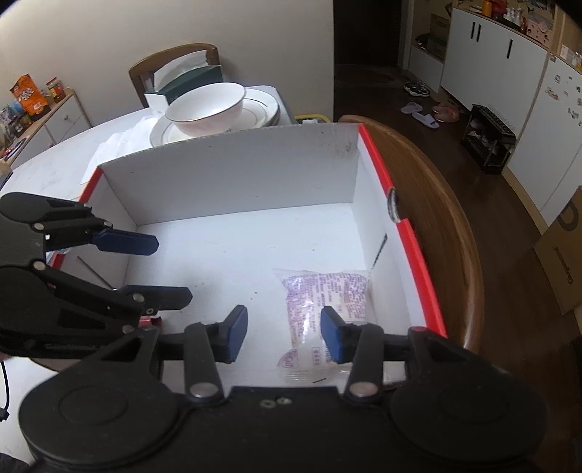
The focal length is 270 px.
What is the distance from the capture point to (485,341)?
848 millimetres

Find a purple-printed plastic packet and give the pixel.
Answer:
(323, 302)

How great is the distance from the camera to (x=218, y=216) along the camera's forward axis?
0.317 meters

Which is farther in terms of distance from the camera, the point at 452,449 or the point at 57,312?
the point at 57,312

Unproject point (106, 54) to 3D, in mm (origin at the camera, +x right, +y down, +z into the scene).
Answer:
(-824, -900, 800)

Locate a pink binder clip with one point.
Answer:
(150, 321)

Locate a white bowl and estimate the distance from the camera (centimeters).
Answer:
(205, 105), 35.5 centimeters

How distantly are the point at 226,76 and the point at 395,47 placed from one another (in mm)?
2260

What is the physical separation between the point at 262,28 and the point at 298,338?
1221 mm

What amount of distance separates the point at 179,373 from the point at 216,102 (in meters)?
0.359

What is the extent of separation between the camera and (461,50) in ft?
4.319

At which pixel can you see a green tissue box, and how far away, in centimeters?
(189, 83), 43.4 centimeters

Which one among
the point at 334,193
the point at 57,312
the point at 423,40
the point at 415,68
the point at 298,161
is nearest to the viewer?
the point at 57,312

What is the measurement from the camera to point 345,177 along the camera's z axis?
27.8 cm

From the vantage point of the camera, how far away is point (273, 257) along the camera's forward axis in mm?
281

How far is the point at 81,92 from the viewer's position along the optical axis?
91.2 cm

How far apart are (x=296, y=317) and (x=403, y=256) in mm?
94

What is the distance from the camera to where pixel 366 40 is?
2.074 metres

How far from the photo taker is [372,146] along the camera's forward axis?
206mm

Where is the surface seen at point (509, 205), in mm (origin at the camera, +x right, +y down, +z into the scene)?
(1388, -269, 1233)

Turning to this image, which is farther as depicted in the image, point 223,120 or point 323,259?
point 223,120
